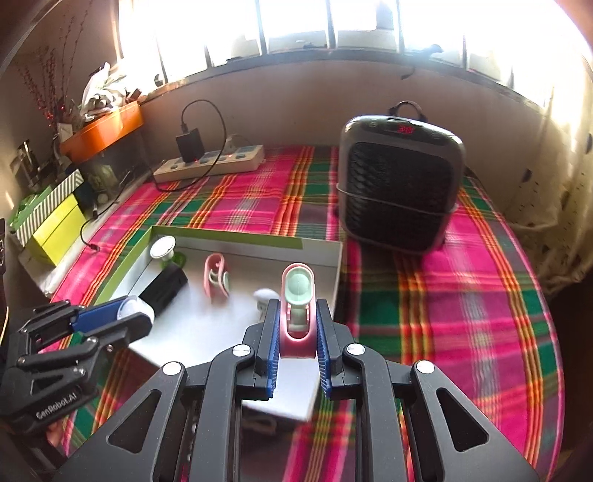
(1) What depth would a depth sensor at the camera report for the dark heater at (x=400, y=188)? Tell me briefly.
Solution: I'd say 17.5 cm.
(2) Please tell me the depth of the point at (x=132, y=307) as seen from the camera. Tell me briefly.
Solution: It's roughly 13.2 cm from the lens.
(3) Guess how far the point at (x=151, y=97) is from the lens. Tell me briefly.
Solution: I'd say 41.9 cm.
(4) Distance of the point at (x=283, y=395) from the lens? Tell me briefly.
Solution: That's 14.3 cm.
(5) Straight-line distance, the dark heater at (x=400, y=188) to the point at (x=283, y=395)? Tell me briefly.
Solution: Somewhere around 19.0 cm.
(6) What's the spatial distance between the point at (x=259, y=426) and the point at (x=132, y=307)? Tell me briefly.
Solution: About 12.5 cm apart.
